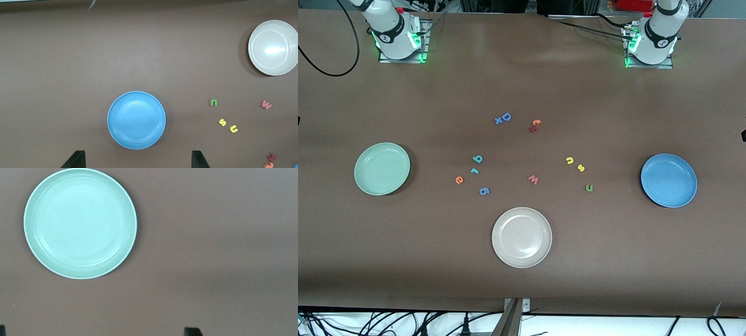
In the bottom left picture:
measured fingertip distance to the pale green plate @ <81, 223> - 0.39 m
